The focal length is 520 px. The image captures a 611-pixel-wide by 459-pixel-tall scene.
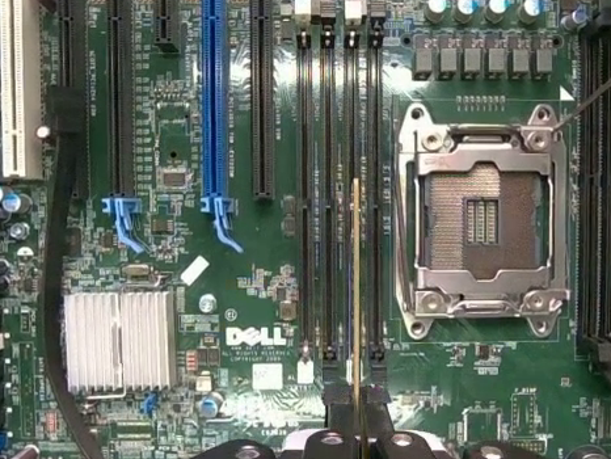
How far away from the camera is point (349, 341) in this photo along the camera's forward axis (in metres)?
0.225

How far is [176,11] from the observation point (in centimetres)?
22.8

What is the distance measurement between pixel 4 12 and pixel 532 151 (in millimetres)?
230

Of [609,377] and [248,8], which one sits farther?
[248,8]

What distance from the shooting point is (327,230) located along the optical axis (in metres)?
0.227

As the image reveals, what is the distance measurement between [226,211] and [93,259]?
6.4cm

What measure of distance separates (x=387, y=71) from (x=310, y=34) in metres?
0.037

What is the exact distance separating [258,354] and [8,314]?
0.373 ft

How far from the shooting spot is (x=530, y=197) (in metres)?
0.224

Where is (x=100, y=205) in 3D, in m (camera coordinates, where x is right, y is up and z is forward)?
(-0.091, 0.011, 0.233)

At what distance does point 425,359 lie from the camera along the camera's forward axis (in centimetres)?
22.8

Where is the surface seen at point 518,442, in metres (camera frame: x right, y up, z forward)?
(0.097, -0.097, 0.228)

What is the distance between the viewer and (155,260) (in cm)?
23.2

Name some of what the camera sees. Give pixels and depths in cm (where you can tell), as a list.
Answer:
- ram (358, 277)
- empty CPU socket (483, 223): 22.5 cm

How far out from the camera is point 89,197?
0.763ft

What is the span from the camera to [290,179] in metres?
0.230
